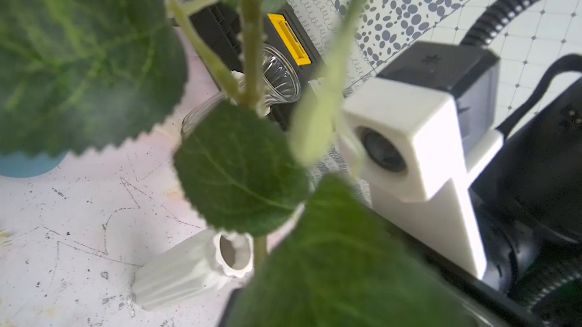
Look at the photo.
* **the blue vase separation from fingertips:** 35.7 centimeters.
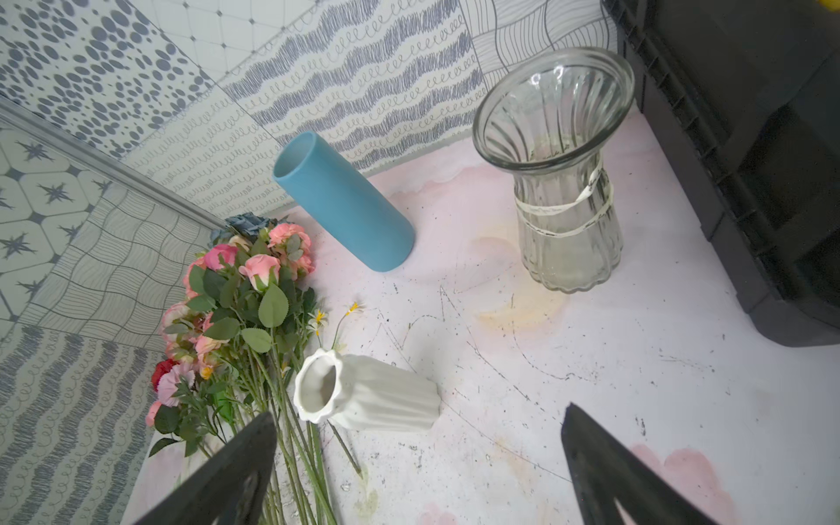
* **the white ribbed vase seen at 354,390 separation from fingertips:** 15.6 centimeters.
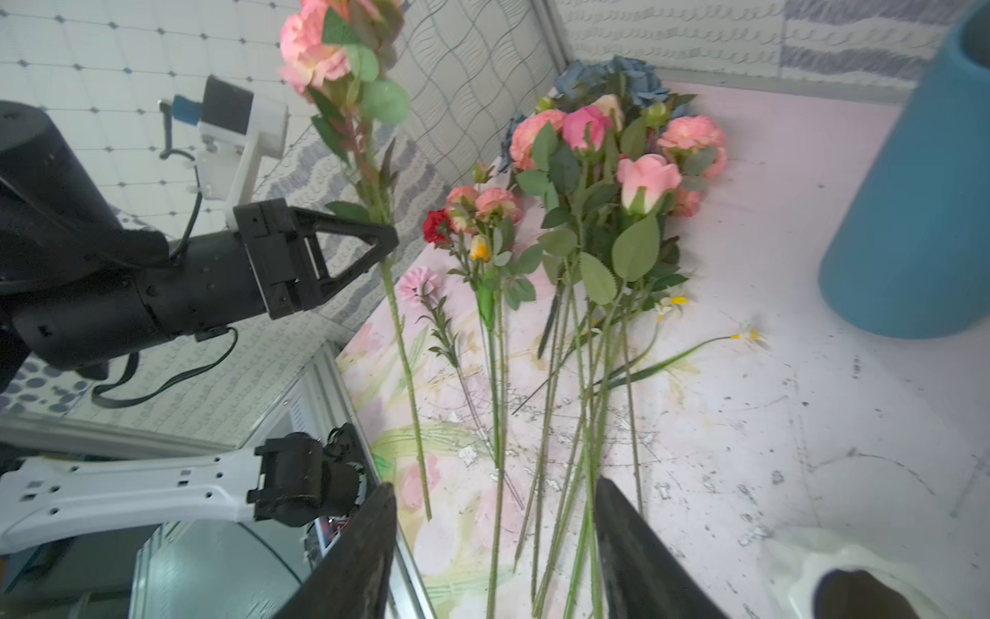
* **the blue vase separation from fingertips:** 32.0 centimeters.
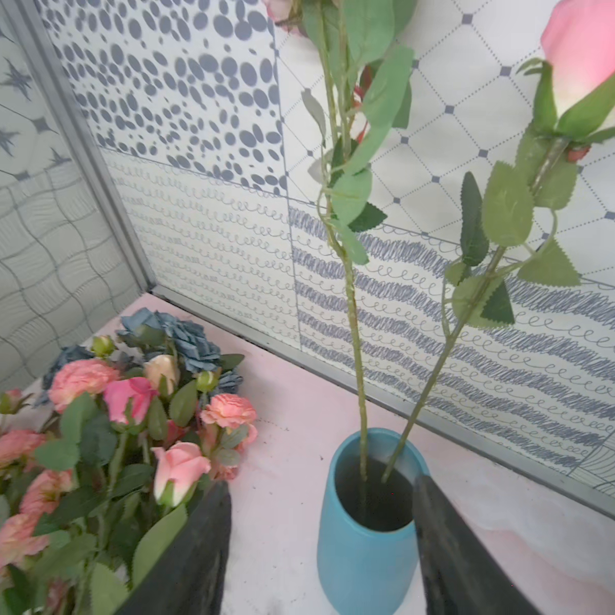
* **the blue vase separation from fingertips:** 18.5 centimeters.
